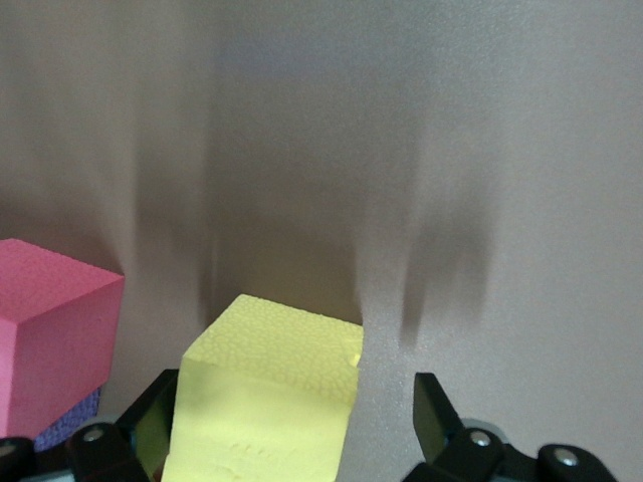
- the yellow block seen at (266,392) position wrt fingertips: 0.8 cm left / 2.1 cm up / 4.2 cm back.
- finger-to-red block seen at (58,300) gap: 10.3 cm.
